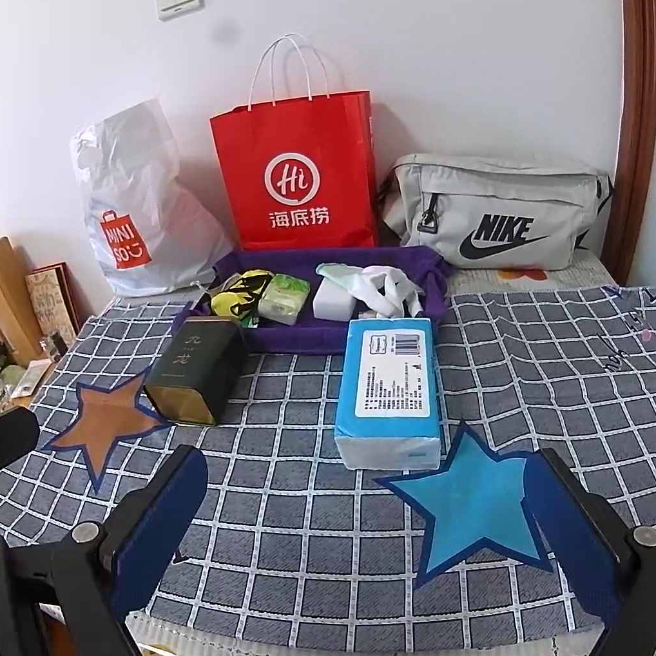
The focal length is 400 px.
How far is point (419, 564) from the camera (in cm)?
28.0
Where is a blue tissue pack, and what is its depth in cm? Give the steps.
Location: (391, 390)
Endpoints: (339, 394), (441, 394)
Size in the image = 441 - 339 = 102 px
Actual size ~ 9.3 cm
Depth = focal length * actual size / size in the image = 400 * 9.3 / 102 = 36.5 cm
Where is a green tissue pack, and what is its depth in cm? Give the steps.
Location: (283, 297)
Endpoints: (264, 291), (302, 306)
Size in the image = sqrt((302 - 264)**2 + (306 - 291)**2) = 41 px
Actual size ~ 5.8 cm
Depth = focal length * actual size / size in the image = 400 * 5.8 / 41 = 56.6 cm
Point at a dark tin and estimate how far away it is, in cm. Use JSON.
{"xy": [194, 368], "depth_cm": 39.1}
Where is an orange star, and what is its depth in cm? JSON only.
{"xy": [104, 416], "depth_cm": 41.9}
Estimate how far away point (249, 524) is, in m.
0.316
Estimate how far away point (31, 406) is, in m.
0.421
